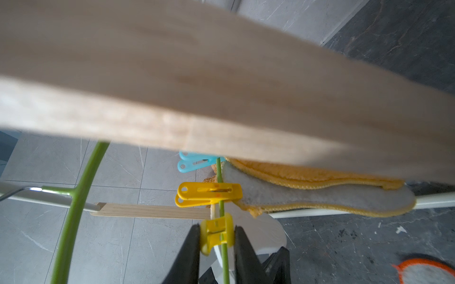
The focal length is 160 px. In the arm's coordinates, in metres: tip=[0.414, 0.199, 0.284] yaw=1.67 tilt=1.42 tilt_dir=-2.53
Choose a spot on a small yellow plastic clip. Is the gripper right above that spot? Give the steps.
Small yellow plastic clip: at (216, 230)
Where the gripper would land: right of the image
Error right in the image ≈ -0.013 m
Error up in the image ≈ 0.002 m
Image right, in the arm's axes = (cos(yaw), sin(yaw)) = (cos(1.67), sin(1.67)) = (-0.099, 0.995)
Image up, in the arm's axes = (-sin(yaw), cos(yaw)) = (-0.995, -0.099)
Move = error right × image right + error up × image up = -0.013 × (-0.099, 0.995) + 0.002 × (-0.995, -0.099) = (-0.001, -0.013) m
Goal = tip + move = (0.414, 0.199) + (-0.001, -0.013) = (0.413, 0.186) m
Distance to move = √((-0.001)² + (-0.013)²) = 0.013 m
Lined up (within 0.02 m)? 0.013 < 0.02, so yes
